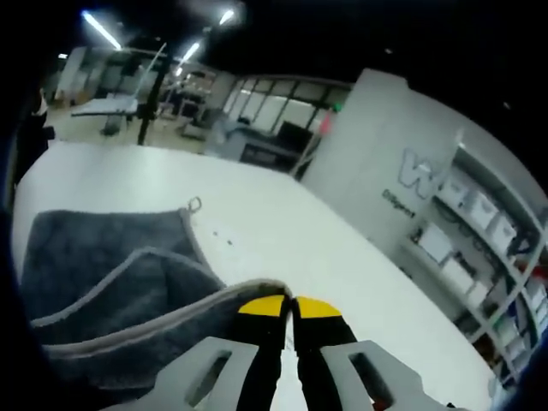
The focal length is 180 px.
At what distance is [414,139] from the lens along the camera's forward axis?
1833 millimetres

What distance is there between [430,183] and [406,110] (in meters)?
1.085

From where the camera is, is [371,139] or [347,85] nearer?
[371,139]

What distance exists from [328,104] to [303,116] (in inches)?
26.91

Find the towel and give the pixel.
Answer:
(95, 257)

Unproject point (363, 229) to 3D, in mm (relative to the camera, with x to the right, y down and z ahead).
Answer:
(1084, 216, 2374)

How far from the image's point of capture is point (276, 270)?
1.045 ft

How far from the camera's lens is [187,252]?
23.9cm

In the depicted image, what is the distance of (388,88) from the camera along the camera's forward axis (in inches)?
74.56

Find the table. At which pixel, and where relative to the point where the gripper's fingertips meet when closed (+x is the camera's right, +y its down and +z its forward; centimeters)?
(282, 231), offset (-1.8, -1.3, 32.2)

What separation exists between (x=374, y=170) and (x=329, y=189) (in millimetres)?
737

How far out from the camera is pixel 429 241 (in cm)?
148.1

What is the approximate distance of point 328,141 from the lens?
2.571 metres

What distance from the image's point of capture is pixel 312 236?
50.2 cm

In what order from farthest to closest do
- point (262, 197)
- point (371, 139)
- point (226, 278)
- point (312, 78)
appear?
point (312, 78)
point (371, 139)
point (262, 197)
point (226, 278)

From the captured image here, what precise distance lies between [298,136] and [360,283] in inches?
145.26

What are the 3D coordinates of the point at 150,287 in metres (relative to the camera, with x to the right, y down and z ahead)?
(-0.155, 0.083, 0.153)

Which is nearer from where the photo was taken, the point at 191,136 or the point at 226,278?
the point at 226,278

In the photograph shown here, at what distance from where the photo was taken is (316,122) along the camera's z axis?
360.7 cm
